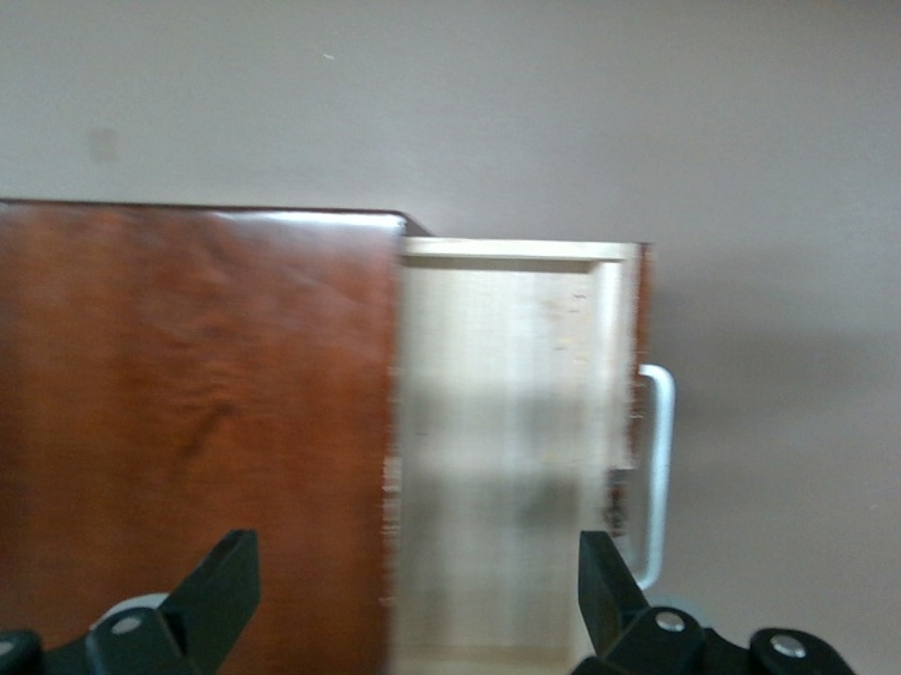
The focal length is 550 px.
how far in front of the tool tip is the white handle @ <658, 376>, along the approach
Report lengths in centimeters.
23.4 cm.
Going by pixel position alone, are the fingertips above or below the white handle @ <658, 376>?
Below.
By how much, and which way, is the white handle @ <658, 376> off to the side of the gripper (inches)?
Right by 6.2 in.
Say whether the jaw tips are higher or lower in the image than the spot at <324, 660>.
Higher.
